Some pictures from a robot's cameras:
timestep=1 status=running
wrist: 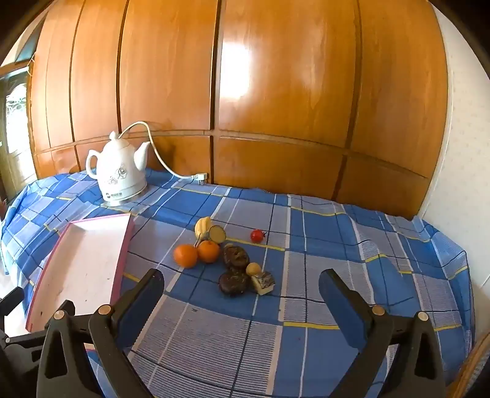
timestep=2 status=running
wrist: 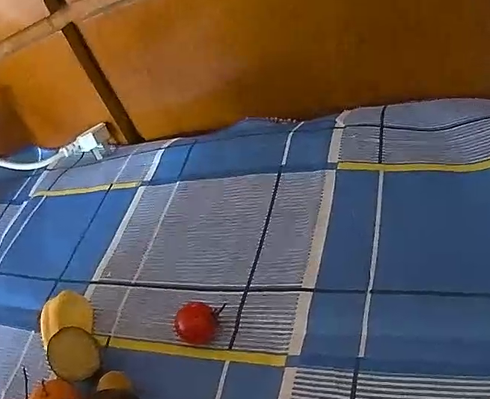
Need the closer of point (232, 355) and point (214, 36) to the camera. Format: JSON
{"value": "point (232, 355)"}
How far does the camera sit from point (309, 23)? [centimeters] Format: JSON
{"value_cm": 36.4}
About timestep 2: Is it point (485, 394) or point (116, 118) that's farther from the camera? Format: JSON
{"value": "point (116, 118)"}
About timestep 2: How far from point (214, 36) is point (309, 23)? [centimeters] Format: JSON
{"value_cm": 8.6}
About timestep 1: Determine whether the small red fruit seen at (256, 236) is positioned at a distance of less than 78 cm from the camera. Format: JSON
{"value": true}
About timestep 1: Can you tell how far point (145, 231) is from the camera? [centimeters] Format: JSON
{"value_cm": 36.7}
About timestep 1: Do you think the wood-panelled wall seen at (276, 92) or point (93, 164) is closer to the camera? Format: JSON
{"value": "wood-panelled wall seen at (276, 92)"}
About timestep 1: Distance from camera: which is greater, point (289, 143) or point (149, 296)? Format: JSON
{"value": "point (289, 143)"}
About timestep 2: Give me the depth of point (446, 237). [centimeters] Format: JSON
{"value_cm": 26.7}
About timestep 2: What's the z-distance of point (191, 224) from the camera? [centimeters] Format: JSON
{"value_cm": 35.3}
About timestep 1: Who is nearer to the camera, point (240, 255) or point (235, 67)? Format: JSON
{"value": "point (240, 255)"}
